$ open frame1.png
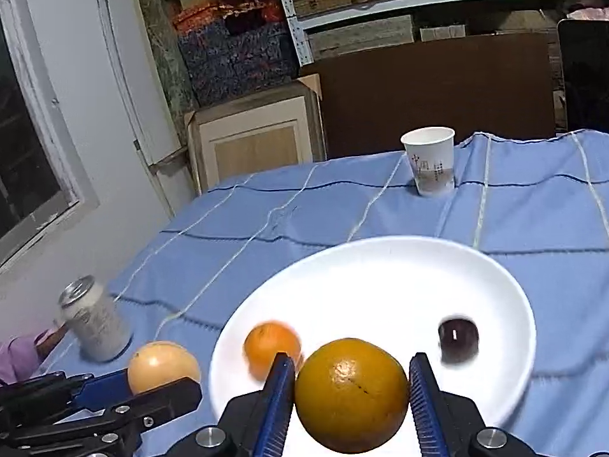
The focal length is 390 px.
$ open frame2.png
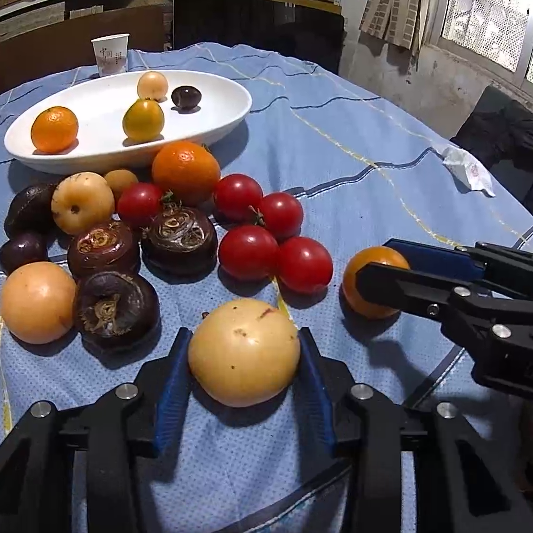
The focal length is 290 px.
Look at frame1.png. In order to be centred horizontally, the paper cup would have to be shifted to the left.
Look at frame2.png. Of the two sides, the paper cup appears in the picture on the left.
